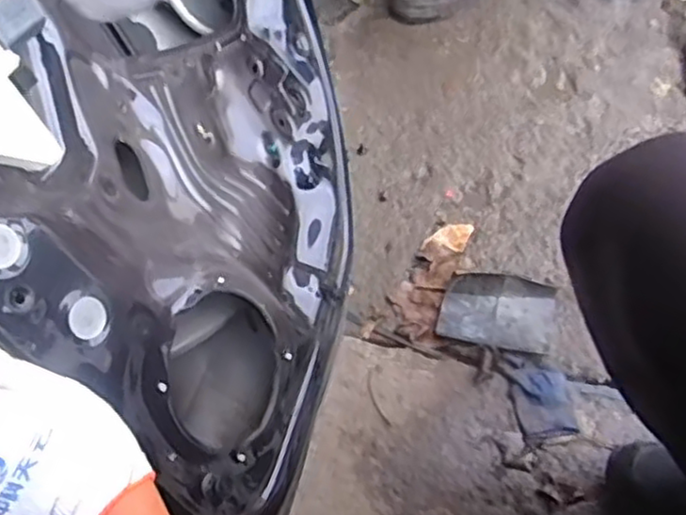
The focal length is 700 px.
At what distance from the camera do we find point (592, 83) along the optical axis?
4.116 ft

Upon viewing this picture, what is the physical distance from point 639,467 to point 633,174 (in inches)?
14.65

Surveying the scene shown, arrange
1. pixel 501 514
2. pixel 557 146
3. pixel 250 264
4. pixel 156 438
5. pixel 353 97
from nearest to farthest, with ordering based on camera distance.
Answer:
pixel 156 438 → pixel 250 264 → pixel 501 514 → pixel 557 146 → pixel 353 97

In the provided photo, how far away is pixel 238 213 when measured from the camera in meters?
0.728

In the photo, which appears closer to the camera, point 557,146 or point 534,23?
point 557,146

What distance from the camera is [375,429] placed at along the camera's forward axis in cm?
82.8

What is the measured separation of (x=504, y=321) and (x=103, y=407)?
1.981 ft

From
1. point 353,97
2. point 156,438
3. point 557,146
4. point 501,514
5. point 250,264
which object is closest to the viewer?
point 156,438

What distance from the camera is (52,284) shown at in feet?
1.556

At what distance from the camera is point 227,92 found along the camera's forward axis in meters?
0.786

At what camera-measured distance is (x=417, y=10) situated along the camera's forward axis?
4.473 feet

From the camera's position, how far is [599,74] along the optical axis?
1263mm

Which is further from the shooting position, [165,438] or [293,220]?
[293,220]

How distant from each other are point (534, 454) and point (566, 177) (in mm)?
465

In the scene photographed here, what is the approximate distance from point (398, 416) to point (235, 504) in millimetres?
300

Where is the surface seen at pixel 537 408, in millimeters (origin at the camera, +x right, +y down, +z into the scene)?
(234, 183, 861)

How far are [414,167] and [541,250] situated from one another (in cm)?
25.0

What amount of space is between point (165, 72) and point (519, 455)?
573mm

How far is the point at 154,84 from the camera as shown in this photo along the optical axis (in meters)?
0.683

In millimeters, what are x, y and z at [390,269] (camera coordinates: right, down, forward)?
(66, 18, 1007)

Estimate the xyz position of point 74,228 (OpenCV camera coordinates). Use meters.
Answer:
(-0.197, -0.022, 0.503)

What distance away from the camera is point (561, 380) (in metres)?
0.884

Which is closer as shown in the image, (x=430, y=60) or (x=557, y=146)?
(x=557, y=146)
